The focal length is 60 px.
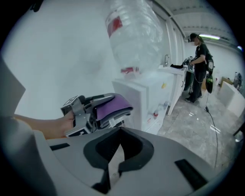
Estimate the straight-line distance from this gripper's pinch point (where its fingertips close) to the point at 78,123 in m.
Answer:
0.091

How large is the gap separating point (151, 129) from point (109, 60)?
751 mm

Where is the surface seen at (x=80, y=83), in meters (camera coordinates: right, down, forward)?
(-0.399, -0.146, 0.486)

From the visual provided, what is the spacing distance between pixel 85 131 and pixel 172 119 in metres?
1.229

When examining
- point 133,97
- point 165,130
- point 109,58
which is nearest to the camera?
point 133,97

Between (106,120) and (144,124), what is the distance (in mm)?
219

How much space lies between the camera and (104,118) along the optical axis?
145mm

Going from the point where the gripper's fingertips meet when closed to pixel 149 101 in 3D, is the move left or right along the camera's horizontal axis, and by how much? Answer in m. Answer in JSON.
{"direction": "right", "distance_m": 0.109}

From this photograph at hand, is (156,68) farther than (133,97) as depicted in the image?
Yes

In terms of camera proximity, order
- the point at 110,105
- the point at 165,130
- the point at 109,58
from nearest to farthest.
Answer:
1. the point at 110,105
2. the point at 109,58
3. the point at 165,130

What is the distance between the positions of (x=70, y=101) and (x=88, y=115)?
89mm

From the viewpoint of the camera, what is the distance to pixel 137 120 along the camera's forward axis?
27.9cm

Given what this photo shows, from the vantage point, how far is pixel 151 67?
23.4 cm

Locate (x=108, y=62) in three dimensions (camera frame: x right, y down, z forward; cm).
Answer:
(-14.3, -37.0, 53.5)

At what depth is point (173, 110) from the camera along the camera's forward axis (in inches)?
36.95

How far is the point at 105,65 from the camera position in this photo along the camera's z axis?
534 millimetres

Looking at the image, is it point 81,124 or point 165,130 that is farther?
point 165,130

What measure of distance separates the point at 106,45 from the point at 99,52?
0.102 m

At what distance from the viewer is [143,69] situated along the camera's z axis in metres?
0.235

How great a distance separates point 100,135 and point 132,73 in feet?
0.800

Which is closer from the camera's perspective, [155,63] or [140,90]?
[140,90]

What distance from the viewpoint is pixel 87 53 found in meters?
0.406

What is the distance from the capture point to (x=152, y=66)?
233mm

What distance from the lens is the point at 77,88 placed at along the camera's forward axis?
485 millimetres

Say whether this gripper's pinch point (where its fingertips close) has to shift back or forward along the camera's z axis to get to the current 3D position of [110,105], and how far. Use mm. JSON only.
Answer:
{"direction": "forward", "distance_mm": 66}

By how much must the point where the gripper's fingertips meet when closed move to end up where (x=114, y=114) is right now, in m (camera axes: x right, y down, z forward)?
(-0.014, -0.009, 0.046)

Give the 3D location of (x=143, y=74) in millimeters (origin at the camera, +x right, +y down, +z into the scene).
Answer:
(100, -110, 251)
